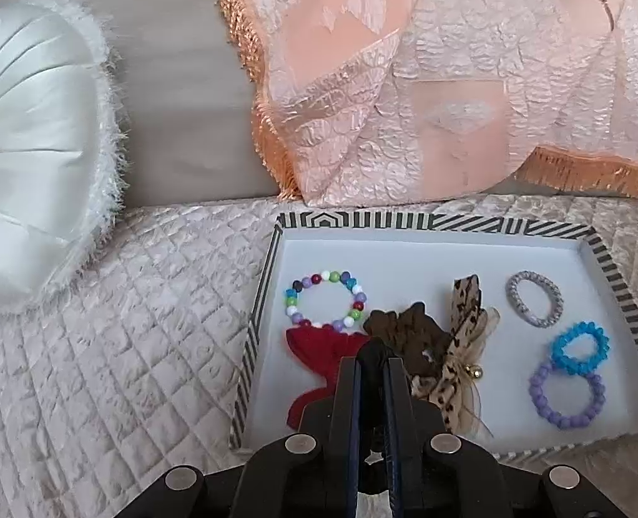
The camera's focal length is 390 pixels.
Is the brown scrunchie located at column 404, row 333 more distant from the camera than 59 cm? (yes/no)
No
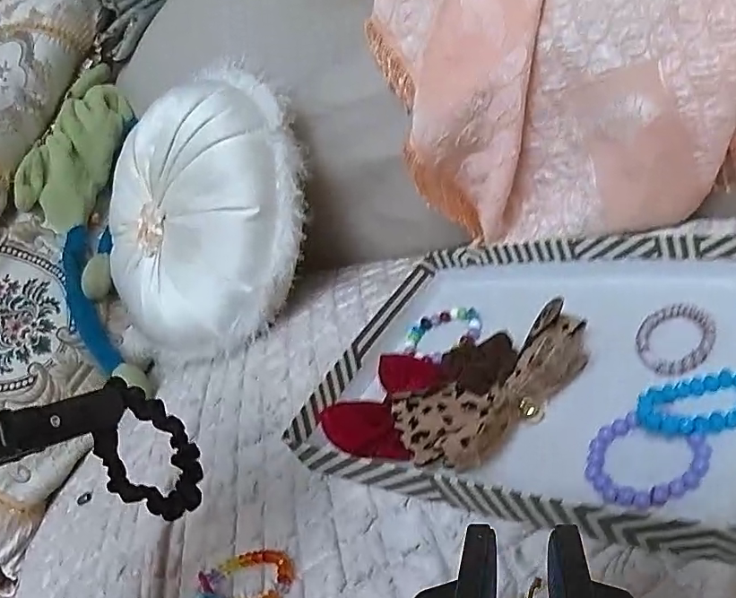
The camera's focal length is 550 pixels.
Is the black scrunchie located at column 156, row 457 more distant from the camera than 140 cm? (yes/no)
No
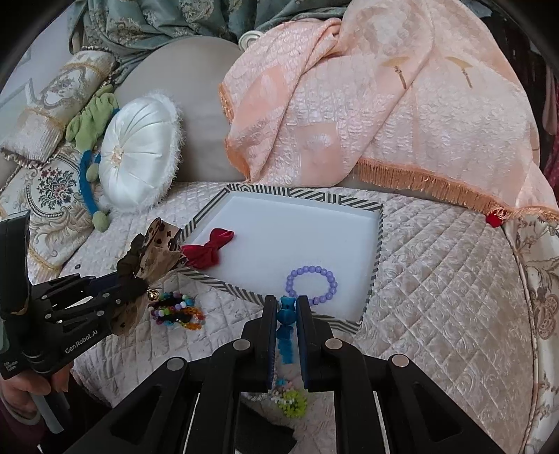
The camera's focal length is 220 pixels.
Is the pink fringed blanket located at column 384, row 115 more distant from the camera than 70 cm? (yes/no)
No
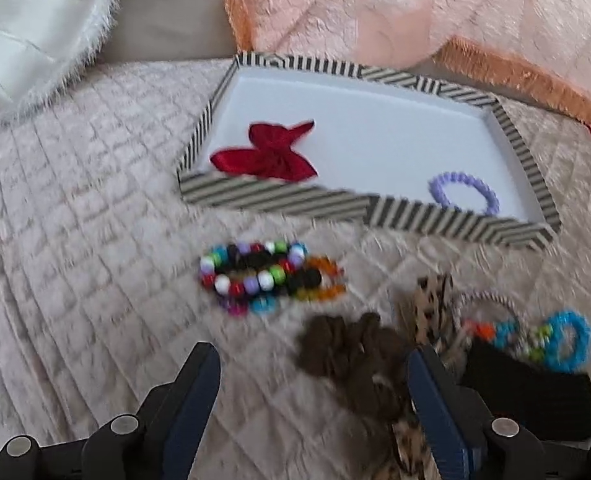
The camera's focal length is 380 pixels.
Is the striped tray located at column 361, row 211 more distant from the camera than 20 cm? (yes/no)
Yes
